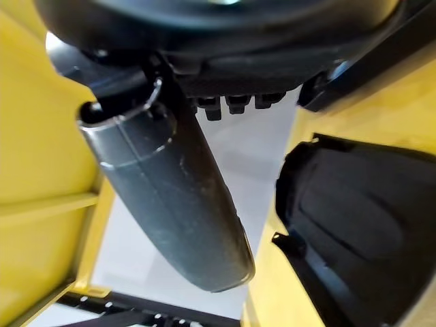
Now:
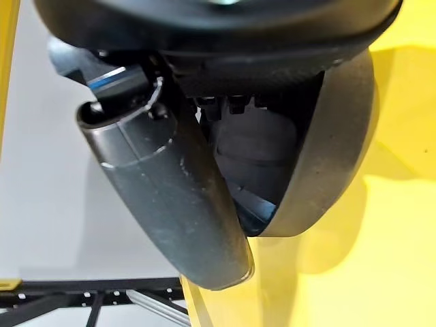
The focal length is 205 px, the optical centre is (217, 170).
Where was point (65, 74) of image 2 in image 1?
on the gripper
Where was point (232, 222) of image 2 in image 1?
on the gripper
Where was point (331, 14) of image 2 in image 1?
on the gripper
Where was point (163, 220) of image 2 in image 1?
on the gripper
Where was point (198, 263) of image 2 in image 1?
on the gripper
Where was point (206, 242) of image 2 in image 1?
on the gripper
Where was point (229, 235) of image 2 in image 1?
on the gripper
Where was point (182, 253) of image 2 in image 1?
on the gripper
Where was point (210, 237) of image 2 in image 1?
on the gripper
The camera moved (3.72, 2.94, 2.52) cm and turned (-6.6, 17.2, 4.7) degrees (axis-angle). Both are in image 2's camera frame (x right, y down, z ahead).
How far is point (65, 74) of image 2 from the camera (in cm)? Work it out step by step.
Same point in image 1: it moves with the camera, so can't triangulate
Estimated depth ≈ 4.7 cm
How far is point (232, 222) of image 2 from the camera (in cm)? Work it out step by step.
Same point in image 1: it moves with the camera, so can't triangulate
Estimated depth ≈ 6.7 cm
